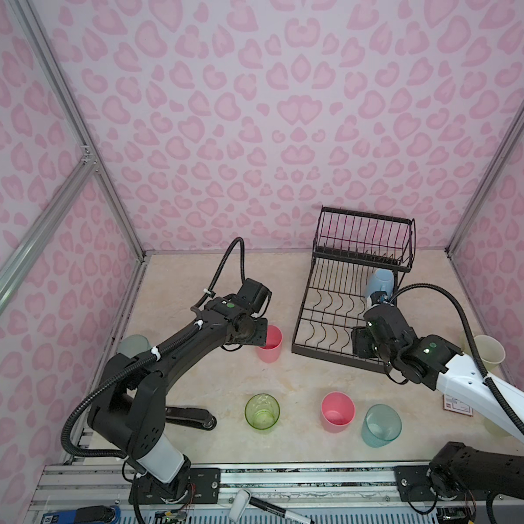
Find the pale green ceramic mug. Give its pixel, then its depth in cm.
(492, 352), 87.2 cm
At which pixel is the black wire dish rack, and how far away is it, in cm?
(362, 259), 87.0 cm
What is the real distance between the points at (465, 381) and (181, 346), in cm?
44.6
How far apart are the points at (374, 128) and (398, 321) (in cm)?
60.4
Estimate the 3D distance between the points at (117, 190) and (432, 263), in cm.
112.5
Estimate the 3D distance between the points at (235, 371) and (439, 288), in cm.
57.6
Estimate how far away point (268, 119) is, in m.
0.91
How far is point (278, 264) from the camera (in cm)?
119.9
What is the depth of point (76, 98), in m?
0.85
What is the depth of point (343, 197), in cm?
109.7
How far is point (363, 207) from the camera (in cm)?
113.0
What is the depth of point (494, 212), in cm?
104.0
